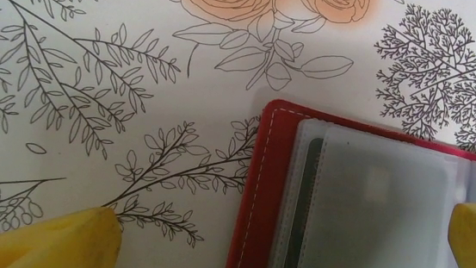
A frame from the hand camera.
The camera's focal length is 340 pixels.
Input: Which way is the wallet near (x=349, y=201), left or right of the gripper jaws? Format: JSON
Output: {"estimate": "right"}
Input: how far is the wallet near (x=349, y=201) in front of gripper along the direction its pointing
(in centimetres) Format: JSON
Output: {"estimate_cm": 2.1}
